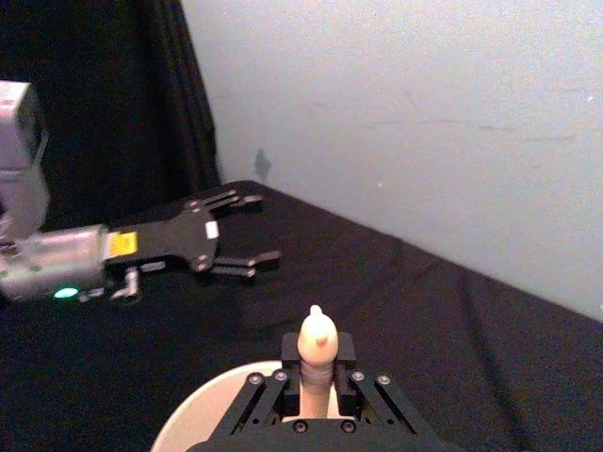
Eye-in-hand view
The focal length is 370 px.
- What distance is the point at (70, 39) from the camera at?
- About 719 millimeters
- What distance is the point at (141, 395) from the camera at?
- About 340 millimeters
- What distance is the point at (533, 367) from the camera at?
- About 322 millimeters
